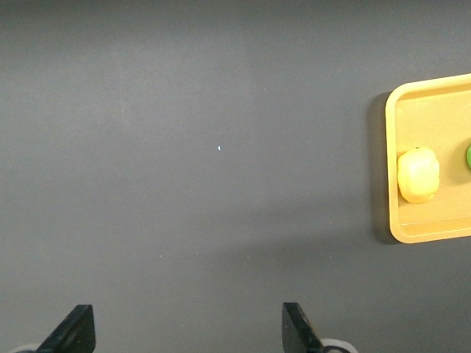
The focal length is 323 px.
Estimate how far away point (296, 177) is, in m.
0.554
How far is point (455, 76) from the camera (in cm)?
51.8
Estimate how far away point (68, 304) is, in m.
0.608
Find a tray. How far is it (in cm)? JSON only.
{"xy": [407, 228], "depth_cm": 55.3}
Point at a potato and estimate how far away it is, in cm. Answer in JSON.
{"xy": [417, 174], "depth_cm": 49.7}
